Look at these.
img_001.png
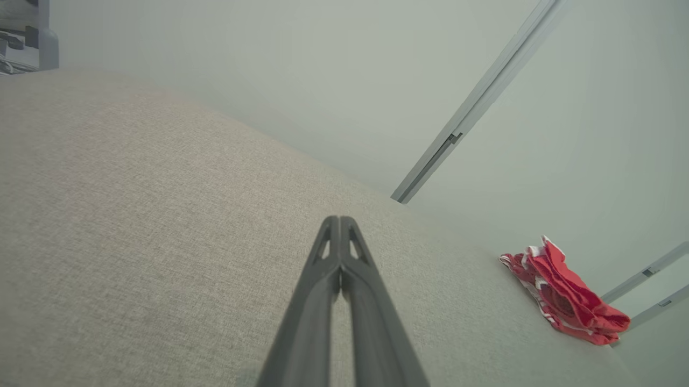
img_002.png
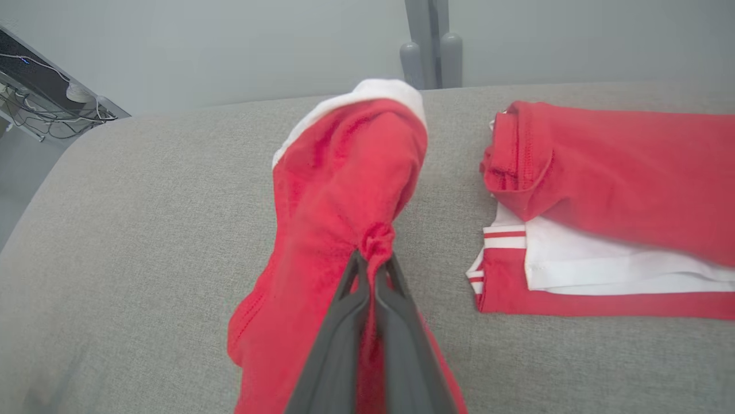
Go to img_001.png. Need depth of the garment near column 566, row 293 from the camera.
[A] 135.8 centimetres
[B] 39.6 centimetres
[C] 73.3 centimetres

B

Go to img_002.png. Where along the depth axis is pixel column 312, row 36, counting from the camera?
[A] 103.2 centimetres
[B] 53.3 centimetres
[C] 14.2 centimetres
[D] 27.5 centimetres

B

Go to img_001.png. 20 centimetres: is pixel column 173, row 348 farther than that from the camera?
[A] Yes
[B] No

B

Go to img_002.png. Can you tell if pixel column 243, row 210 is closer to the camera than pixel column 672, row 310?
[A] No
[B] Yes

A

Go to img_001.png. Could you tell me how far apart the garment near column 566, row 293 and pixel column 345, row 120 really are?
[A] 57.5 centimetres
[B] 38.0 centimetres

A

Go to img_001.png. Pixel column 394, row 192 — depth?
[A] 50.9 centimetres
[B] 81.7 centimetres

B

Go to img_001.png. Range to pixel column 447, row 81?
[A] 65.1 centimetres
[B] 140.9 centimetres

A

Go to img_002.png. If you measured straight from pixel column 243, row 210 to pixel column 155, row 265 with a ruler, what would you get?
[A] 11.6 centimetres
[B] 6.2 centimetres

A

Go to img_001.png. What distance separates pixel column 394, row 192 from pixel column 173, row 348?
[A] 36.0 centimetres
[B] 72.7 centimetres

B

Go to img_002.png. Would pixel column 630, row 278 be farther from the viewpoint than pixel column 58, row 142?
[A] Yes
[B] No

B

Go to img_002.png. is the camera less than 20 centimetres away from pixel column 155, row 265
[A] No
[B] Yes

A

